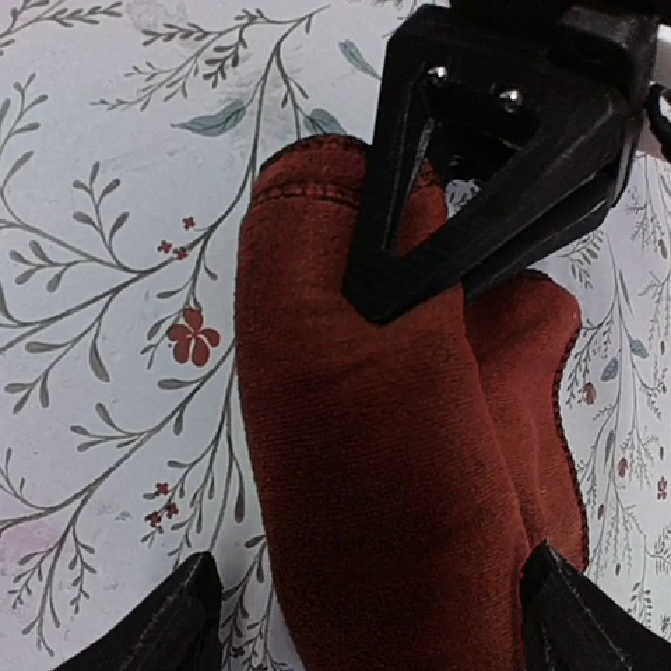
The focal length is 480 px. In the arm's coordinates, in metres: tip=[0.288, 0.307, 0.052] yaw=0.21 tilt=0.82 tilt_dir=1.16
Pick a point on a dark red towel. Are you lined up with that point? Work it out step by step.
Dark red towel: pixel (411, 462)
Spot straight below the gripper: (343, 562)
Error right in the picture ≈ 0.010 m
Error up in the picture ≈ 0.024 m
Picture right, in the arm's axes = (cos(yaw), sin(yaw)) = (cos(0.21), sin(0.21)) = (0.978, 0.208)
Picture up, in the arm's axes = (-sin(yaw), cos(yaw)) = (-0.208, 0.978)
Move = error right × picture right + error up × picture up = 0.010 × (0.978, 0.208) + 0.024 × (-0.208, 0.978) = (0.005, 0.026) m
Goal = tip + move = (0.288, 0.307) + (0.005, 0.026) = (0.293, 0.333) m
Length of the move = √(0.005² + 0.026²) = 0.026 m
Lined up (within 0.02 m)? 0.026 ≥ 0.02, so no
